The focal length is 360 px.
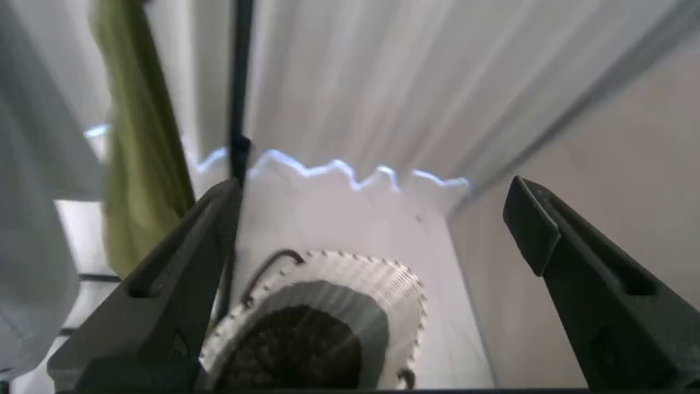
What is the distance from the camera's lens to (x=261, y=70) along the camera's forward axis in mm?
995

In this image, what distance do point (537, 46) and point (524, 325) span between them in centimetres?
83.4

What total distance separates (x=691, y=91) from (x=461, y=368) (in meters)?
0.972

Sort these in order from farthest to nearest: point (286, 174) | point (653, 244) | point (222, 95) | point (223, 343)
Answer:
point (286, 174) > point (222, 95) > point (653, 244) > point (223, 343)

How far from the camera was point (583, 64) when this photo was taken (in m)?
1.037

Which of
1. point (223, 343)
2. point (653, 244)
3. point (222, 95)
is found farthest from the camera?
point (222, 95)

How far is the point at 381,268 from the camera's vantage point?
30.62 inches

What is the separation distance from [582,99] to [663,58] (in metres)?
0.254

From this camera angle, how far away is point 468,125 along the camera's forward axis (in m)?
1.228

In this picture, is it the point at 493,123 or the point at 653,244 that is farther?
the point at 493,123

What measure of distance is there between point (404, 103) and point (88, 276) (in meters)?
1.050

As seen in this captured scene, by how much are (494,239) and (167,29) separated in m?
1.219

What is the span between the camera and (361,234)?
1.318m

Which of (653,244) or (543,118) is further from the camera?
(543,118)

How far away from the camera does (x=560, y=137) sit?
43.52 inches

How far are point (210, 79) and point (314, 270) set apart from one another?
63.9 cm

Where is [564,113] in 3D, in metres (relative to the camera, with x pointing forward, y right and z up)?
(1.169, 0.727, 0.269)

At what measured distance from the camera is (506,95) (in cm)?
112.5

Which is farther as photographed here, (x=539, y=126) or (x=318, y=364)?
(x=539, y=126)

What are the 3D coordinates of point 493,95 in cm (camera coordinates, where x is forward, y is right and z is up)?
(112.3, 46.8, 31.4)

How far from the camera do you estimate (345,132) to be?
125.0 cm

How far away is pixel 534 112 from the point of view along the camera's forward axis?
3.901ft

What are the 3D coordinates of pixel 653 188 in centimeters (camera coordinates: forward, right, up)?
(83.6, 73.7, 1.2)
